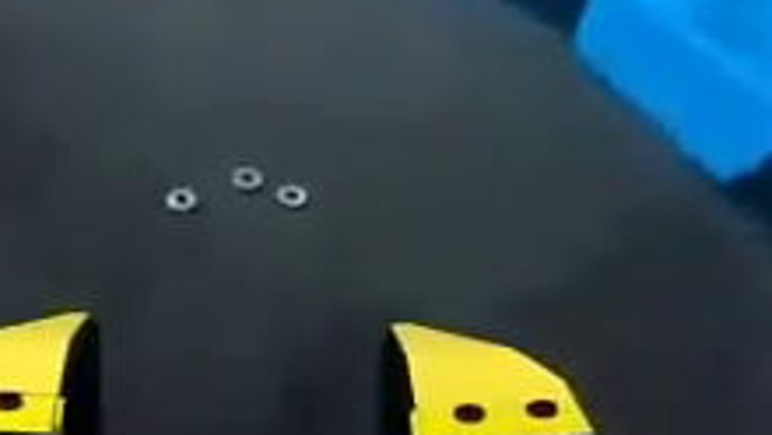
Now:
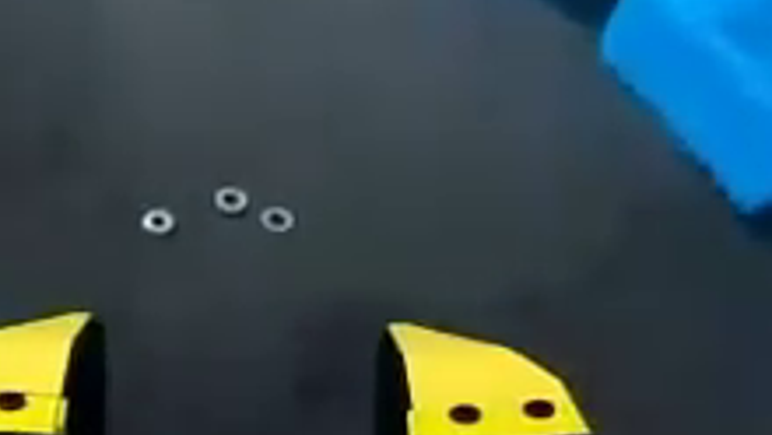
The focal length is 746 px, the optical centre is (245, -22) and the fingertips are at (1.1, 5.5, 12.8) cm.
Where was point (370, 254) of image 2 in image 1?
[367, 249]
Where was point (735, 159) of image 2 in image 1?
[708, 136]
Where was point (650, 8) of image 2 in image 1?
[620, 4]
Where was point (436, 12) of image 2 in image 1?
[420, 25]
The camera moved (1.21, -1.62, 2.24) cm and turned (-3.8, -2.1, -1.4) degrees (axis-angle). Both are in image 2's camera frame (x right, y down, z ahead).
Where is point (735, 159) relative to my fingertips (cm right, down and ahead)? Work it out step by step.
Match in image 1: (708, 136)
Lens distortion: large, but it mostly cancels out here
Without the rotation = (708, 136) rotated by (3.8, 2.1, 1.4) degrees = (737, 100)
Disparity in y = 100 - 159 = -59 px
Pixels from centre = 100 - (-22) = 122 px
Depth = (focal length · move down - pixels from centre · move ahead) / disparity = (746 · (-1.62) - 122 · 2.24) / (-59) = (-1208.52 - 273.28) / (-59) = -1481.8 / (-59) = 25.1 cm
Right of the camera ≈ 20.1 cm
Down from the camera ≈ 7.4 cm
Offset = (right, down, depth) - fingertips = (20.1, 7.4, 25.1) - (1.1, 5.5, 12.8) = (19.0, 1.9, 12.3) cm
Would the fingertips close on that exact spot? no
